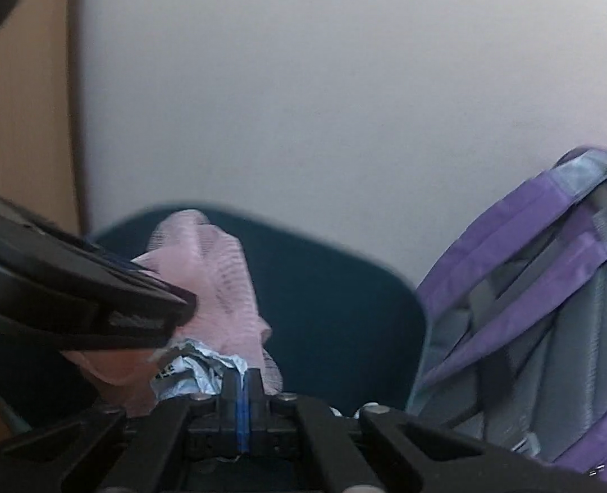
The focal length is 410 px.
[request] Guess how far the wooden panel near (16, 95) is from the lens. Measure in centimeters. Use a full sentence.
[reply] From the viewpoint of this photo, the wooden panel near (16, 95) is 50.2cm away.
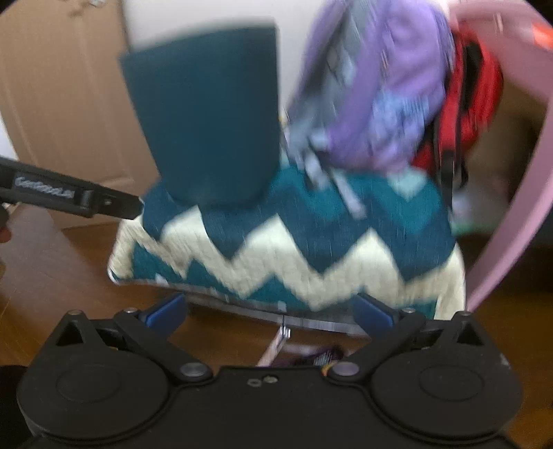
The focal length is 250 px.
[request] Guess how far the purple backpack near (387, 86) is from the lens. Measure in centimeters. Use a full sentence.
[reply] From the viewpoint of this photo, the purple backpack near (387, 86) is 33.5cm away.
